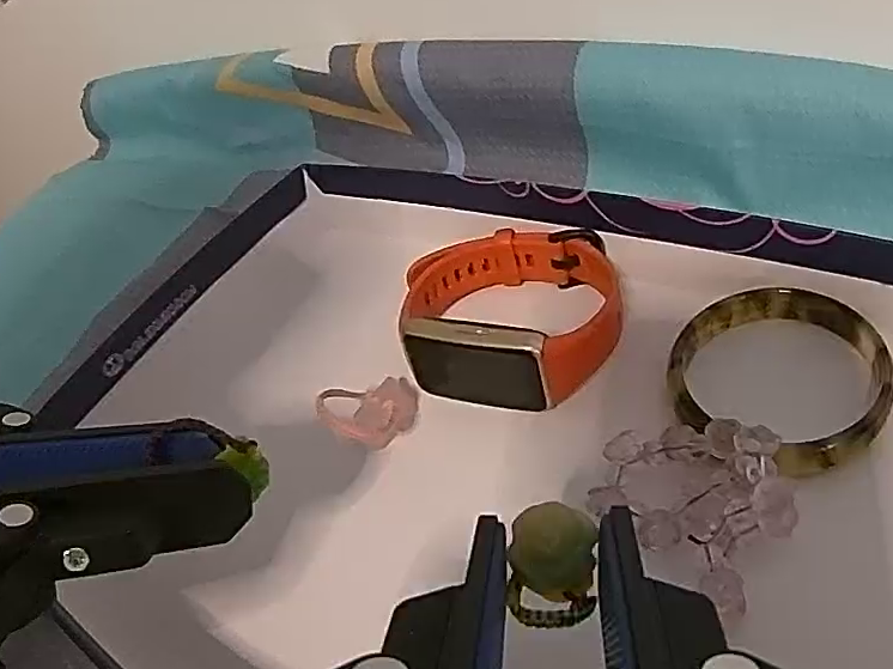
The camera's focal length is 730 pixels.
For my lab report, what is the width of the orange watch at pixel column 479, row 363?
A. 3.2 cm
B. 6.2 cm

B

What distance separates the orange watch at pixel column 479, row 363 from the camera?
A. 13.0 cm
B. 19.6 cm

B

